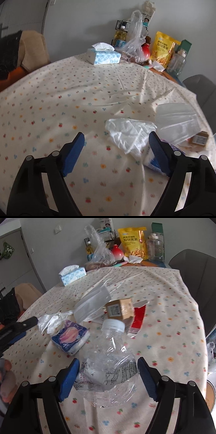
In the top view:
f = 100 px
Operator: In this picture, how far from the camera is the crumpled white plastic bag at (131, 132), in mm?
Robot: Looks like 143 mm.
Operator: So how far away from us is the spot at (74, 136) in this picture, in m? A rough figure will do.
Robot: Estimated at 0.15 m.
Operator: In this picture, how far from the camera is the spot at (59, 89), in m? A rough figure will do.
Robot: The spot at (59, 89) sits about 0.23 m away.
